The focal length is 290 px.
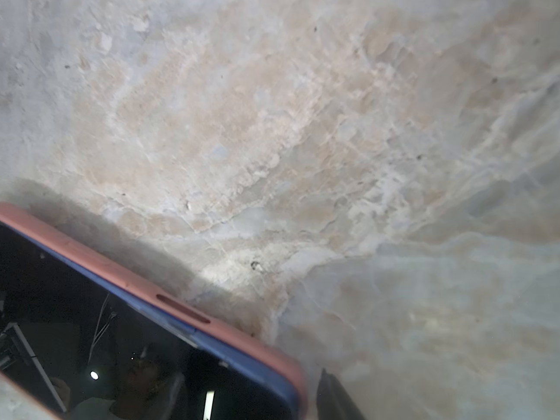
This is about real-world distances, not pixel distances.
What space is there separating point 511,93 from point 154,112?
0.367ft

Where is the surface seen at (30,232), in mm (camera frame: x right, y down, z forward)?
(-95, 8, 101)

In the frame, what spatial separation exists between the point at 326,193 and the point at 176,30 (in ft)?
0.248

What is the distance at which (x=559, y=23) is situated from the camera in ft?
0.281

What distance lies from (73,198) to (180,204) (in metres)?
0.050

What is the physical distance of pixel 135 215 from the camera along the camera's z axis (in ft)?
0.362

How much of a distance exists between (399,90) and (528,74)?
0.105 feet

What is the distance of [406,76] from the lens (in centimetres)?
9.2

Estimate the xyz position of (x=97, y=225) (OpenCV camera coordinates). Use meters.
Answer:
(-0.076, 0.006, 0.113)

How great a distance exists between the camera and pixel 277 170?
0.328 ft

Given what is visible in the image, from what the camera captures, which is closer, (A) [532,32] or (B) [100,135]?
(A) [532,32]

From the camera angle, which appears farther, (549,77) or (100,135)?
(100,135)

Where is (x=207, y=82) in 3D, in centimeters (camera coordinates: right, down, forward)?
(-2.6, -4.2, 10.2)

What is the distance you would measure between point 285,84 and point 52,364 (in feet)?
0.440

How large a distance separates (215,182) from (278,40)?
48 millimetres

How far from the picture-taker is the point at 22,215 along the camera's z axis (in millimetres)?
108

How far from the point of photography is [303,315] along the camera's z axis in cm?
10.2

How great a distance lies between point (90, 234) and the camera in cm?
11.4

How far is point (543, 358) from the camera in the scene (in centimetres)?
9.1

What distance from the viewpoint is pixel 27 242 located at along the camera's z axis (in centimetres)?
10.1
